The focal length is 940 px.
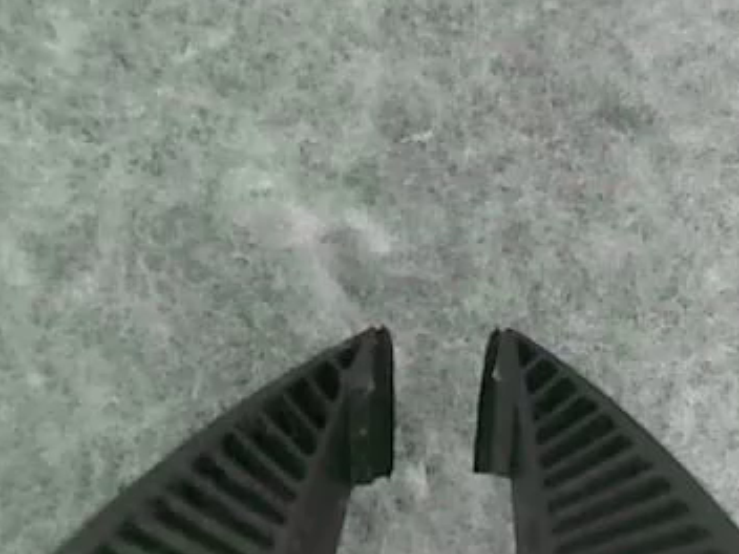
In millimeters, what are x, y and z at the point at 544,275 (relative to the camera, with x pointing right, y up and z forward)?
(29, 0, 153)

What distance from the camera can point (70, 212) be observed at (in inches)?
5.61

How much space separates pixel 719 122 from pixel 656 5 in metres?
0.024

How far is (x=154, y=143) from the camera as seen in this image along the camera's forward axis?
0.145 m

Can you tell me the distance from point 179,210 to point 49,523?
47 millimetres

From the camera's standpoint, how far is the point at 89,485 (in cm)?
14.0

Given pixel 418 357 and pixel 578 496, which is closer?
pixel 578 496

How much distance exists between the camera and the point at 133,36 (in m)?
0.146

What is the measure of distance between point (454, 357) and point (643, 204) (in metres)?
0.042

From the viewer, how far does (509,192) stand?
0.504ft

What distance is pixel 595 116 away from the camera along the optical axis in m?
0.157

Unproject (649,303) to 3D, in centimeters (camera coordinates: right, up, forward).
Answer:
(4.7, -0.5, 15.6)

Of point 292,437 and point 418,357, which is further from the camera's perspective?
point 418,357

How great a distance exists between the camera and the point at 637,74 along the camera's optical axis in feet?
0.522

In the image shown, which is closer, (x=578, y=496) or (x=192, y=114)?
(x=578, y=496)

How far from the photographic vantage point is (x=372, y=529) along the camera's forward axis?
14.6 centimetres

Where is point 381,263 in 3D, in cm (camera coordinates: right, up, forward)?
(0.2, 0.2, 14.9)

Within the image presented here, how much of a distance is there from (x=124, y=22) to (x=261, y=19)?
0.067ft

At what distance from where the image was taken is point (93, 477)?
140 millimetres

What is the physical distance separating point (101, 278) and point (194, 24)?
4.1 centimetres

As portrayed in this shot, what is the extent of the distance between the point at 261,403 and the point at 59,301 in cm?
4.4
